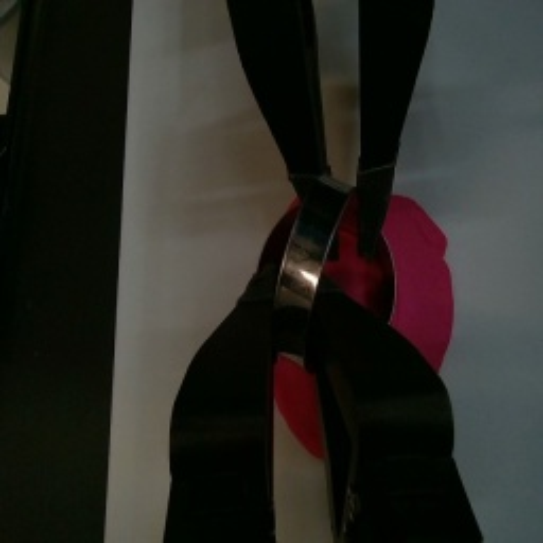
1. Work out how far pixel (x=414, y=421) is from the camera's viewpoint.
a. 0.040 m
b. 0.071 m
b
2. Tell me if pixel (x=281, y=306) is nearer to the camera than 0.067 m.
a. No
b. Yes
a
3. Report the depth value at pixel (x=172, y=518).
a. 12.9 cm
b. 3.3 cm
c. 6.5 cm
c
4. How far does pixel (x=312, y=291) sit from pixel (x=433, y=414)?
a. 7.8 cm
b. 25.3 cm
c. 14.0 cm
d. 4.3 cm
d
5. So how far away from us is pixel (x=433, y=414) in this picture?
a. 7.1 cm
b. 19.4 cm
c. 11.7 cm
a
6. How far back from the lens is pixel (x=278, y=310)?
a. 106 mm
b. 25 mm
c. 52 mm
a
